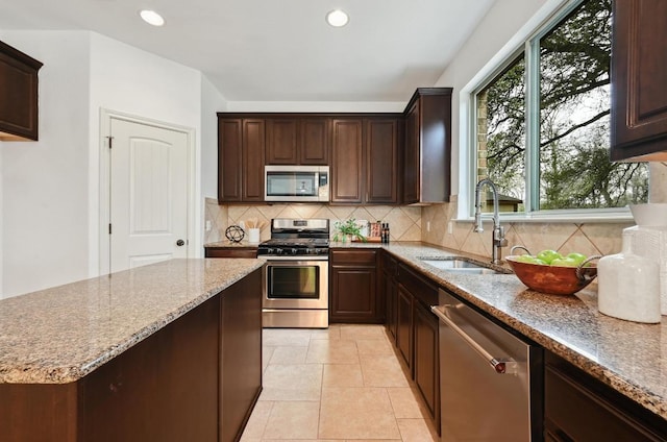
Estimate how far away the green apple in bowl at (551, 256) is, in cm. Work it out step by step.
Endpoints: (536, 256), (562, 256)
Real size ≈ 10.1 cm
Size in pixels = 562 - 536 = 26 px
Focal length ≈ 290 px
Depth = focal length * real size / size in pixels = 290 * 10.1 / 26 = 112.7 cm
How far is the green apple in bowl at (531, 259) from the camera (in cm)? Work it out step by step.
Endpoints: (515, 257), (546, 262)
Real size ≈ 12.3 cm
Size in pixels = sqrt((546 - 515)^2 + (262 - 257)^2) = 31 px
Depth = focal length * real size / size in pixels = 290 * 12.3 / 31 = 115.1 cm
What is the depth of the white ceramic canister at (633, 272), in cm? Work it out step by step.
Endpoints: (627, 231), (627, 321)
Real size ≈ 23.7 cm
Size in pixels = 321 - 231 = 90 px
Depth = focal length * real size / size in pixels = 290 * 23.7 / 90 = 76.4 cm
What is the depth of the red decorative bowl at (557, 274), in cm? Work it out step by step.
Endpoints: (513, 272), (597, 273)
Real size ≈ 30.1 cm
Size in pixels = sqrt((597 - 513)^2 + (273 - 272)^2) = 84 px
Depth = focal length * real size / size in pixels = 290 * 30.1 / 84 = 103.9 cm
